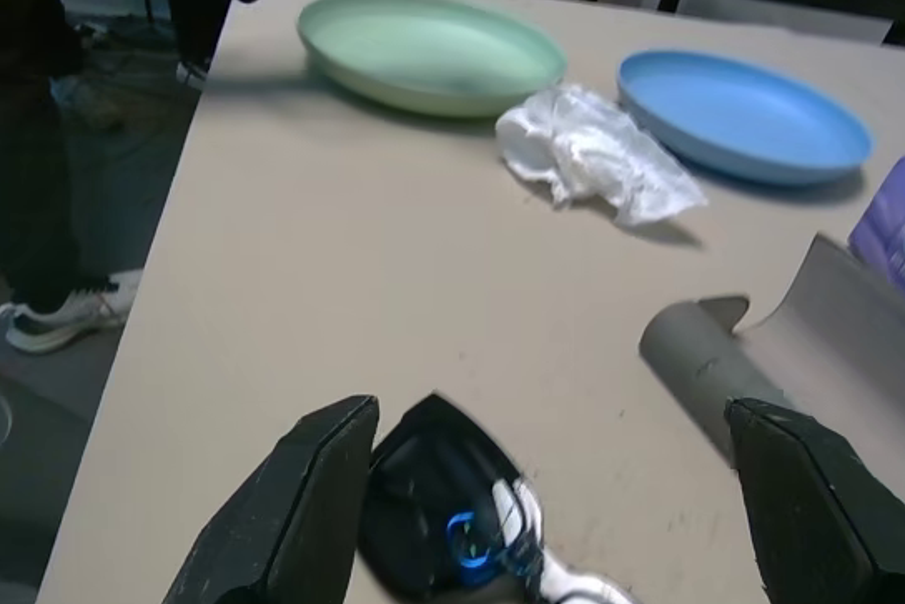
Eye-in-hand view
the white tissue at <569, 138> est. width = 6 centimetres.
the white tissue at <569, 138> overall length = 10 centimetres.
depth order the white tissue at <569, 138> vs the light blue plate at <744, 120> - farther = The light blue plate.
